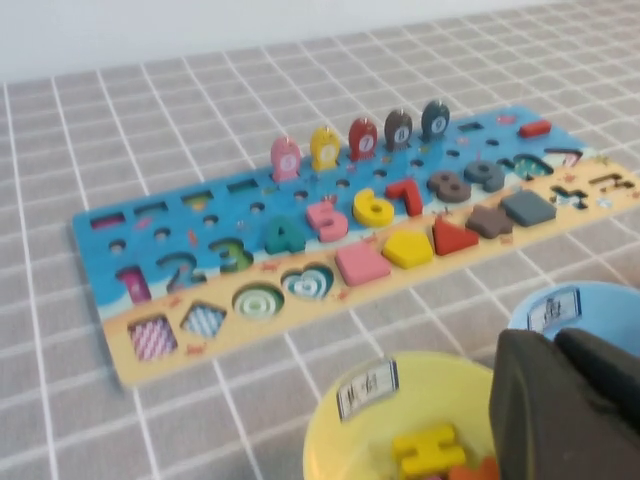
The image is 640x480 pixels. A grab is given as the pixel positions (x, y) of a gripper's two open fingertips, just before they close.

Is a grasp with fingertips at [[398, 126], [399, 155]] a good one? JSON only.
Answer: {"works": true}

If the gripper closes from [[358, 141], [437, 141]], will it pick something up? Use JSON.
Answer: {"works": false, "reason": "blocked"}

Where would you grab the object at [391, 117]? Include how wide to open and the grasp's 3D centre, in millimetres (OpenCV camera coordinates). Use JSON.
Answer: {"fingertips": [[370, 134], [423, 145]], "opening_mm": 48, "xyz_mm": [66, -95, 538]}

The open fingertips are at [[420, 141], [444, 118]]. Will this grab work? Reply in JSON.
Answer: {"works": true}

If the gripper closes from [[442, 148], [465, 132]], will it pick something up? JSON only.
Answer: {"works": false, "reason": "misses"}

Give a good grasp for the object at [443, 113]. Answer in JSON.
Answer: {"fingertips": [[403, 116], [460, 144]]}

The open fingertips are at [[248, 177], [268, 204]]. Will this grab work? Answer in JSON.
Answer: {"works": false, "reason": "misses"}

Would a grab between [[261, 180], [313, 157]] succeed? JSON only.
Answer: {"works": false, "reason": "blocked"}

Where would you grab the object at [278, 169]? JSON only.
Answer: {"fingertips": [[267, 153], [304, 187]]}

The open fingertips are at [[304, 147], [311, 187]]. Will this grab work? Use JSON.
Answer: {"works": false, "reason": "blocked"}

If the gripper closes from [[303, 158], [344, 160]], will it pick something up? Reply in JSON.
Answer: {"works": true}

